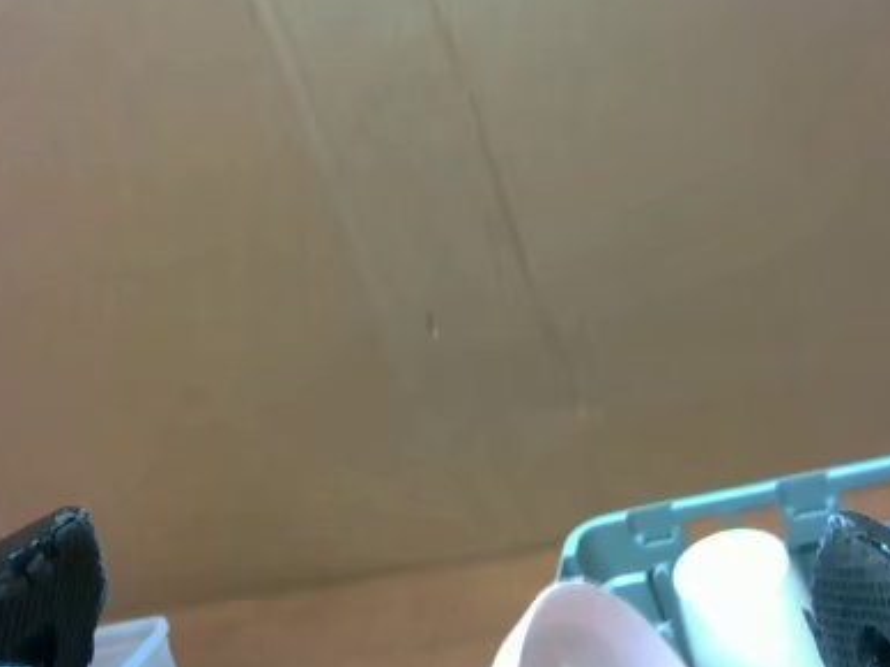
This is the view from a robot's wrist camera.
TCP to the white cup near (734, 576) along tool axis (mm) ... 198
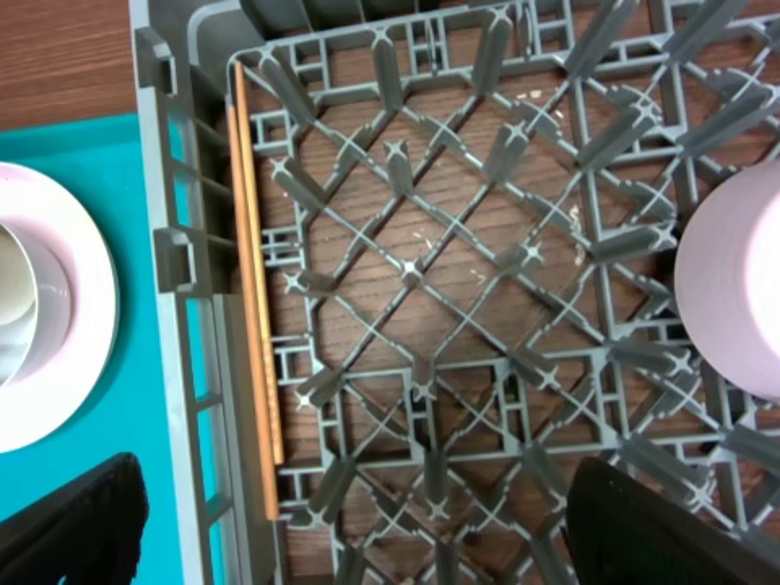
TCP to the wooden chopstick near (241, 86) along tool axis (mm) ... 264
